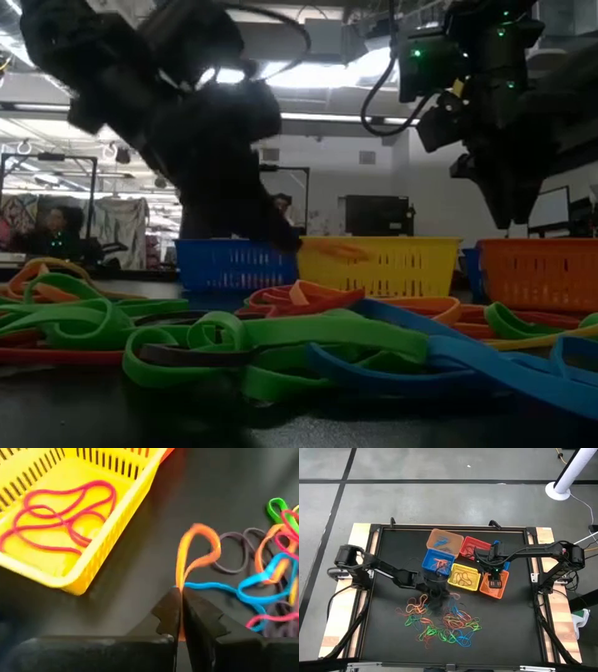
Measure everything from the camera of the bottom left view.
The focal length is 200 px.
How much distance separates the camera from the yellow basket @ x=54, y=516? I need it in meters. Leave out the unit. 0.174
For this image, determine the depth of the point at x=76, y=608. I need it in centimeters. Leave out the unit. 14.5
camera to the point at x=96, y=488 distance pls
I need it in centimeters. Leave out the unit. 19.8
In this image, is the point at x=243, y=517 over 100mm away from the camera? yes
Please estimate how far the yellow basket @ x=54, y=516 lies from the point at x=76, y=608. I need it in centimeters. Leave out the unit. 8.1
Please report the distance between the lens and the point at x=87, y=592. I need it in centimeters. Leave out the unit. 15.1
